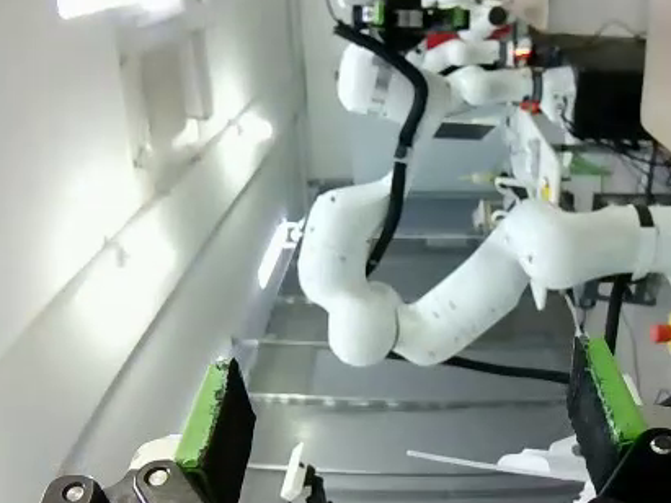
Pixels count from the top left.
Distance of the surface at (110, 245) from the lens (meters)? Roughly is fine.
~3.13 m
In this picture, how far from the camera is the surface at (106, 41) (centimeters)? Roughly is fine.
~294 cm
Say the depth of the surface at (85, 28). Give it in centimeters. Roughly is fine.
~275 cm
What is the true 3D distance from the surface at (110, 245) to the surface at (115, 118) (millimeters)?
~704 mm
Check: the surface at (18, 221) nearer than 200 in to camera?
yes
